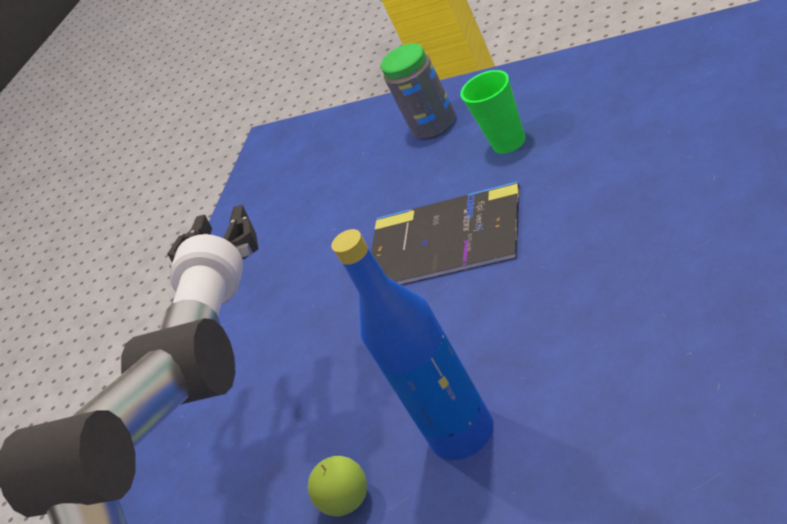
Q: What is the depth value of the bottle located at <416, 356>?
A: 1.07 metres.
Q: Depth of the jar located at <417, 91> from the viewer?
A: 1.59 metres.
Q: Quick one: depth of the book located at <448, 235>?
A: 1.45 metres.
